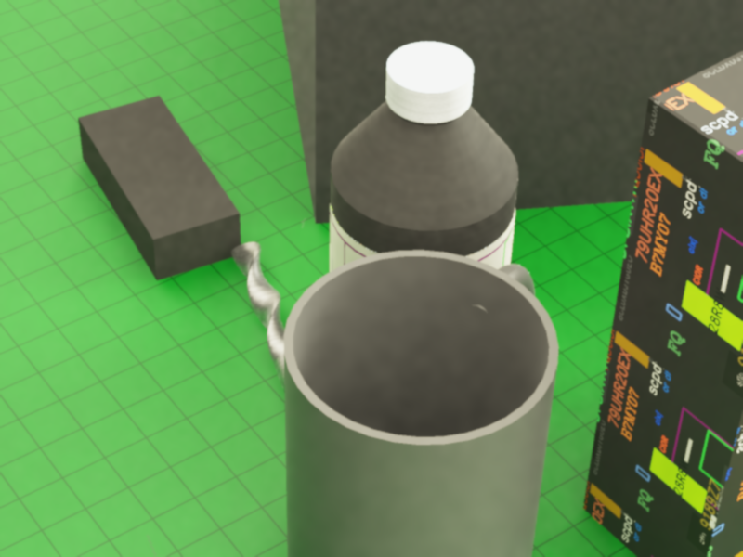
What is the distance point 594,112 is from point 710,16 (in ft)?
0.210

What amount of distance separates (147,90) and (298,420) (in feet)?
1.066

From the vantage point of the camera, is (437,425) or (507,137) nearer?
(437,425)

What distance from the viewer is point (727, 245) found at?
52.7 centimetres

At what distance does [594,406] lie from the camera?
27.49 inches

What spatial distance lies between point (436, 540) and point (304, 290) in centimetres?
20.0

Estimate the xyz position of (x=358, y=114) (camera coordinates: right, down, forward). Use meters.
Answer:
(-0.006, -0.069, 0.737)

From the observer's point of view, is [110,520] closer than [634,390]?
No

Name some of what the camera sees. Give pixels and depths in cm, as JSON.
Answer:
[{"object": "mug", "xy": [417, 380], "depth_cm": 64.0}]

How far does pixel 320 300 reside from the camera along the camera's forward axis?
59.0cm

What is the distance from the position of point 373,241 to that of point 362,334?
34 mm

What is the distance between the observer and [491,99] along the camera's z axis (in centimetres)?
74.2

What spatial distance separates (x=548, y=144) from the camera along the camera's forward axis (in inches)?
30.01

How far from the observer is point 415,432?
659 millimetres

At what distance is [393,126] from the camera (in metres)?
0.616

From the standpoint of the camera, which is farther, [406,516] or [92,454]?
[92,454]

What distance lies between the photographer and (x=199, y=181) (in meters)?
0.758

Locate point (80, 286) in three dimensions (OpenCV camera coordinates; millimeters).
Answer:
(-123, 3, 743)
